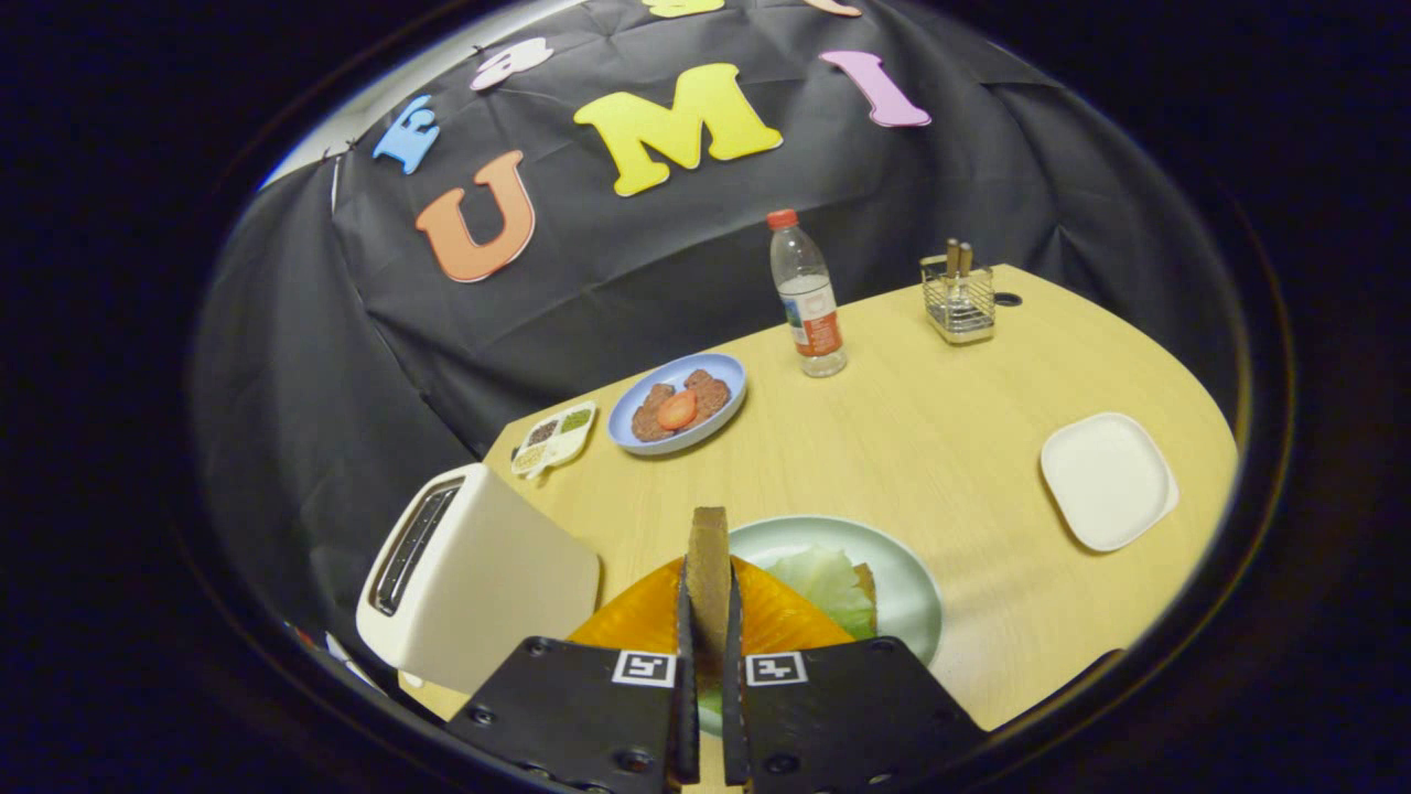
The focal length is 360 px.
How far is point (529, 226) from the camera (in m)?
0.600
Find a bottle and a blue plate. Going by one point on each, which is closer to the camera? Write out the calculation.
Bottle: pixel (796, 260), depth ≈ 36.0 cm
Blue plate: pixel (722, 365), depth ≈ 53.1 cm
Depths: 36.0 < 53.1
Answer: bottle
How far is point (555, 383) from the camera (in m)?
0.799
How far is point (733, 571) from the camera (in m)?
0.125
